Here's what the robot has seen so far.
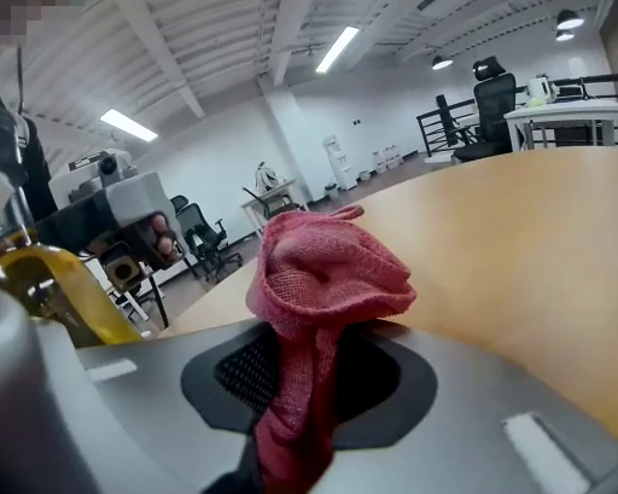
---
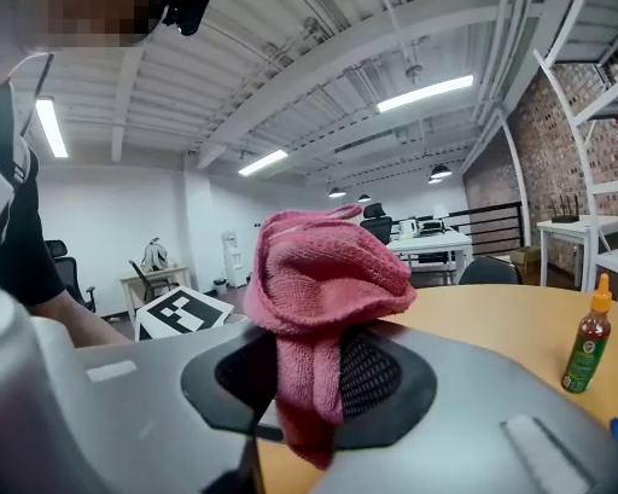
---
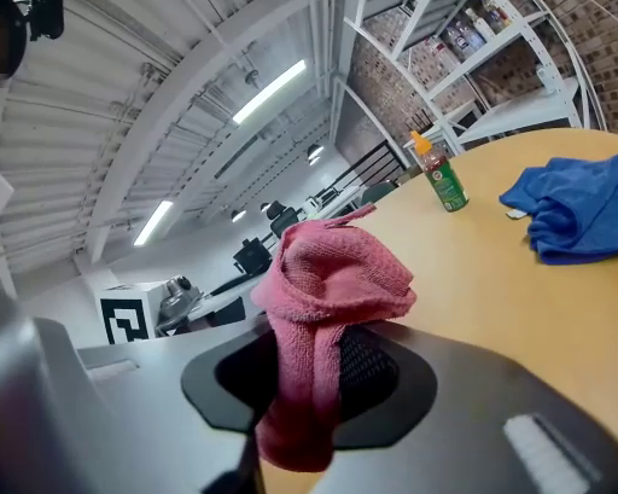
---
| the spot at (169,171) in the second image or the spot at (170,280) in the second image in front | the spot at (170,280) in the second image |
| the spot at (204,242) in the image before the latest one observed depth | 3.46 m |
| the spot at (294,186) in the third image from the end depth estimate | 3.06 m |
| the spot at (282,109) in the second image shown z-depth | 2.38 m |
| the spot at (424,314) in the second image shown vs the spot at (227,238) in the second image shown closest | the spot at (424,314) in the second image shown |
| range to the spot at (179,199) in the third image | 3.56 m |
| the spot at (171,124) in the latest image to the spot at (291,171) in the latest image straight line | 3.38 m |
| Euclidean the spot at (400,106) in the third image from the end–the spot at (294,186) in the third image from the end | 3.96 m |
